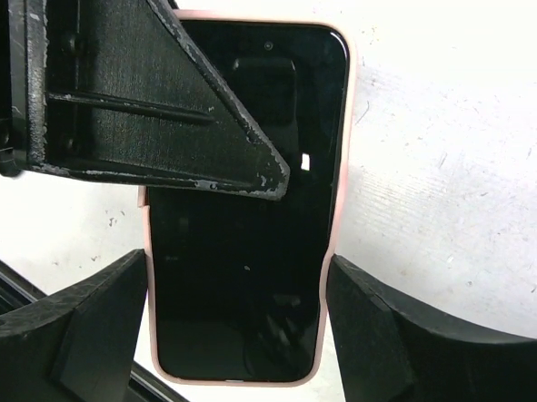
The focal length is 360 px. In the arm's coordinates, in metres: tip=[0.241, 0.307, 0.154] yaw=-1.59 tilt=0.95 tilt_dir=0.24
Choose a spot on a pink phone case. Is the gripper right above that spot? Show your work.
Pink phone case: at (221, 17)
Spot straight below the gripper: (237, 261)
Error right in the picture: about 0.008 m, ignoring height (the point only appears left of the landing spot because of the viewpoint)
Error up in the picture: about 0.080 m
Picture right, in the arm's axes = (cos(yaw), sin(yaw)) = (cos(-1.59), sin(-1.59)) = (-0.019, -1.000)
Picture up, in the arm's axes = (-sin(yaw), cos(yaw)) = (1.000, -0.019)
Move = error right * picture right + error up * picture up = 0.008 * (-0.019, -1.000) + 0.080 * (1.000, -0.019) = (0.080, -0.010) m
Target = tip + move = (0.241, 0.307) + (0.080, -0.010) = (0.321, 0.297) m
Distance to move = sqrt(0.080^2 + (-0.010)^2) = 0.081 m
Lined up (within 0.02 m)? 0.081 >= 0.02, so no
